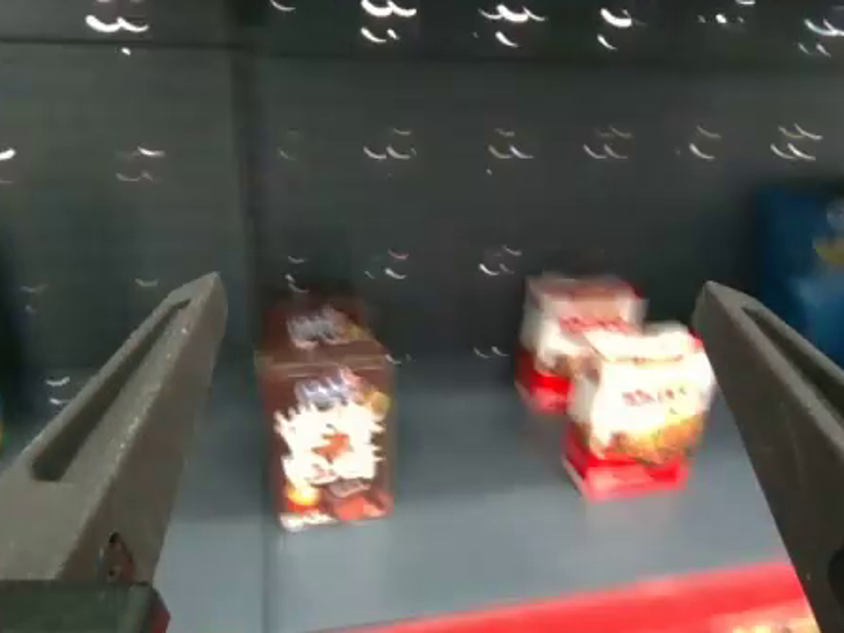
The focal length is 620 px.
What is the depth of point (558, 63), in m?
0.540
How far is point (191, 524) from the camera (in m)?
0.477
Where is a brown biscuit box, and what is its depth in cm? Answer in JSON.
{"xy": [324, 372], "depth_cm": 41.8}
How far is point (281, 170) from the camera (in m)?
0.536
